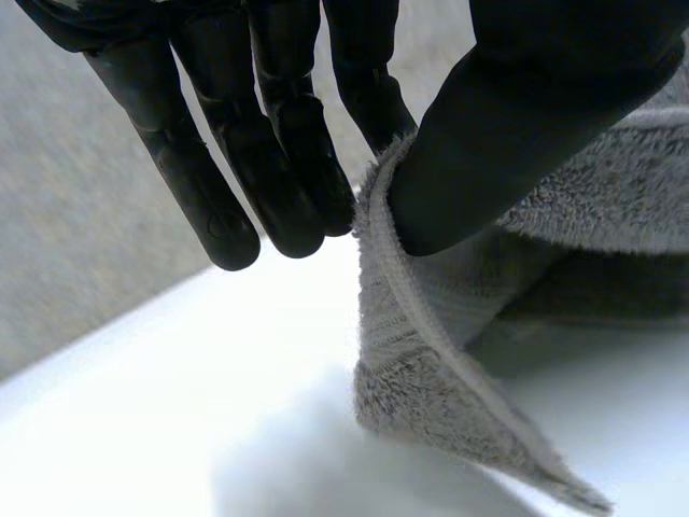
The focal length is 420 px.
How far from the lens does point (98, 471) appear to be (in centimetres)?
27.8

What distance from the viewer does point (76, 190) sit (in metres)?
0.566

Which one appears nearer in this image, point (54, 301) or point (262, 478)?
point (262, 478)

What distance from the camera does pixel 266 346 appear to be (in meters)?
0.338

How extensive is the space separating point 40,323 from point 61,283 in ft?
0.198

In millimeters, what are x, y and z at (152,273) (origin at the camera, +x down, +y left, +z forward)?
(16, 287, 626)

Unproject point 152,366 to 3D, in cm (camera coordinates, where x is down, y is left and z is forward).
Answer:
(9.8, 18.1, 39.4)

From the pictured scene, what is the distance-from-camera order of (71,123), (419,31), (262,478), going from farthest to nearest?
(419,31)
(71,123)
(262,478)

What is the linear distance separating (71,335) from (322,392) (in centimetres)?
49.4

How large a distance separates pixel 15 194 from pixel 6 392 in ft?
0.817

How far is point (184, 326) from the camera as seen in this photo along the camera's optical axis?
1.482 feet

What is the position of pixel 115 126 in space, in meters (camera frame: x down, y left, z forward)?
(-0.186, 0.316, 0.576)

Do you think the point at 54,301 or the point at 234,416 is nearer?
the point at 234,416

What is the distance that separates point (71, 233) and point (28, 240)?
1.94 inches

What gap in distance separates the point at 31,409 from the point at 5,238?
0.777 feet

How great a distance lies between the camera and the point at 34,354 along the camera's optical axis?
1.869 feet

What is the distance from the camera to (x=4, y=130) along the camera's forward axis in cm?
52.2

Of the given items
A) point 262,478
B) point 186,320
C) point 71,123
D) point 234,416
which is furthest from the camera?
point 71,123

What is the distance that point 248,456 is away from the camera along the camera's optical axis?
0.772 feet

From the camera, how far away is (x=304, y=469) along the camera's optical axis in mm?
213

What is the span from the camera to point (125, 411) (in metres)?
0.337

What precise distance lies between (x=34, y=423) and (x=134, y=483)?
229mm

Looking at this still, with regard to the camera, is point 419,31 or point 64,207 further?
point 419,31
